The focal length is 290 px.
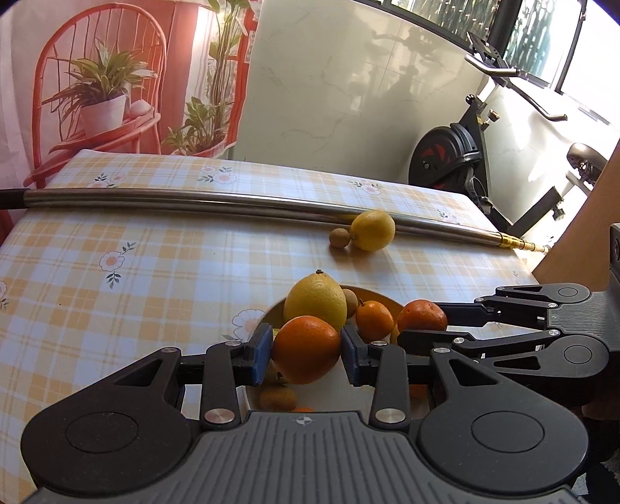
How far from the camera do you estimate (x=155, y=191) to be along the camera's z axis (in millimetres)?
338

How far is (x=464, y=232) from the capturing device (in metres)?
0.462

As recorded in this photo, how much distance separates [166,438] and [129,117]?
816 mm

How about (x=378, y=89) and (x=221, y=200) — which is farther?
(x=378, y=89)

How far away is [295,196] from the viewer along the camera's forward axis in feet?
1.480

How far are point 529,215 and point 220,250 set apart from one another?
3.319 feet

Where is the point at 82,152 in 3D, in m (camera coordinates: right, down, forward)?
(-0.453, -0.224, 0.430)

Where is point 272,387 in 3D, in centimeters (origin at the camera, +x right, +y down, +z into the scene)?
(-2.4, 9.5, 20.5)

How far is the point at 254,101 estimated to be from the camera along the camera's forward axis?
1.229 meters

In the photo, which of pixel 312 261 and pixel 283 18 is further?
pixel 283 18

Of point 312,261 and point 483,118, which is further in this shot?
point 483,118

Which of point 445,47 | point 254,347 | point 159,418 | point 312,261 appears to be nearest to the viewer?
point 159,418

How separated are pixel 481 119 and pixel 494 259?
0.916 m

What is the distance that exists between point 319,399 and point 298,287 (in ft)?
0.324

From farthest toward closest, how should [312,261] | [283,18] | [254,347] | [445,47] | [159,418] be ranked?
[445,47], [283,18], [312,261], [254,347], [159,418]

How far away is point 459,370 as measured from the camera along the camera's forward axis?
0.266ft

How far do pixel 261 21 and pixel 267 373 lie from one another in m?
1.390

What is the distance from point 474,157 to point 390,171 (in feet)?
2.170

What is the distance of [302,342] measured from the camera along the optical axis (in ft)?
0.427

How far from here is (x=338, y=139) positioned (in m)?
1.466

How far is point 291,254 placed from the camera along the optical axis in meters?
0.353

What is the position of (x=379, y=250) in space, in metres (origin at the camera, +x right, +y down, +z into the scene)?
(0.100, -0.016, 0.377)

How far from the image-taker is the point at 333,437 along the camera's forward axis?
54mm
